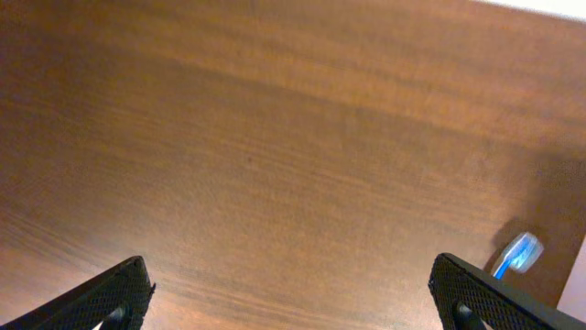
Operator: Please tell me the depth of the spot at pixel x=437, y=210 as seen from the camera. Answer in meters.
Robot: 0.325 meters
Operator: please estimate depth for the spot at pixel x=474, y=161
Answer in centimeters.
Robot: 32.2 centimeters
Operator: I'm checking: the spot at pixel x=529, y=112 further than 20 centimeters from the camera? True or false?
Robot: true
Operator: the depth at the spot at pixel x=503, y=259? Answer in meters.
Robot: 0.309 meters
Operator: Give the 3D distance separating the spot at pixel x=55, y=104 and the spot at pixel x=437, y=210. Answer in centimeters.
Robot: 47.3 centimeters
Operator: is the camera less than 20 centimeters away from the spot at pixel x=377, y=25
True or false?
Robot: false
